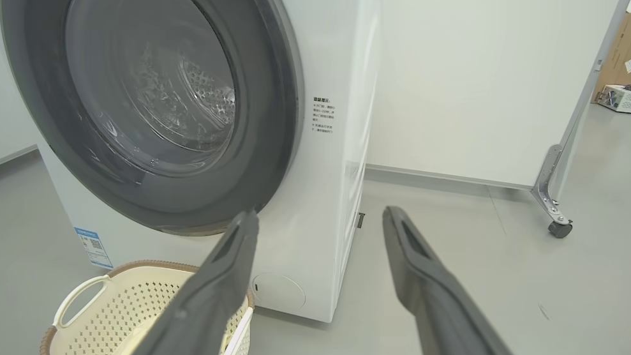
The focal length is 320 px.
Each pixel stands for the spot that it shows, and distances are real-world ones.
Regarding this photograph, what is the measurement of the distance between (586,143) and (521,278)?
1.317 m

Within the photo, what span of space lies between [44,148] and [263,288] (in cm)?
48.9

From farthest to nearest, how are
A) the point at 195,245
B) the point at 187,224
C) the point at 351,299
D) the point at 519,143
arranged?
the point at 519,143, the point at 351,299, the point at 195,245, the point at 187,224

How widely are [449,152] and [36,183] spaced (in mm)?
1450

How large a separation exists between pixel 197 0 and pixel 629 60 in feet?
10.472

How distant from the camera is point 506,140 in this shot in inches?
39.62

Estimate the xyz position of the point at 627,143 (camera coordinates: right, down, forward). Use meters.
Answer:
(1.698, -0.183, 1.653)

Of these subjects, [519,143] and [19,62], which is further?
[519,143]

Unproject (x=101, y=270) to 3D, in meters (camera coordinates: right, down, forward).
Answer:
(-0.513, 0.223, 0.768)

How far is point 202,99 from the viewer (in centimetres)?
51.4

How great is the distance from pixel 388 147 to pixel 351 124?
68.7 centimetres

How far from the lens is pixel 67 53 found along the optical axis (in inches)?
19.26

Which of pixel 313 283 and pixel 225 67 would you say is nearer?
pixel 225 67

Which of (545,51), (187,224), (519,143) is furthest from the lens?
(519,143)

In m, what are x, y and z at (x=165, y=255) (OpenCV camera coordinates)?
(-0.303, 0.159, 0.650)

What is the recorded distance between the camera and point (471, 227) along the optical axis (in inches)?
38.06

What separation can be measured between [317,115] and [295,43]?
0.306 ft

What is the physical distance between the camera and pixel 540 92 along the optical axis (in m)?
0.922

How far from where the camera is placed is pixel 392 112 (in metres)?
1.035

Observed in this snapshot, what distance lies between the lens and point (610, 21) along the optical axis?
2.651 ft

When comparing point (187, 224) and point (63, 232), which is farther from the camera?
point (63, 232)

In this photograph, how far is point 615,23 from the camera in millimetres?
808

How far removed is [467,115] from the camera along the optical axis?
3.264 ft
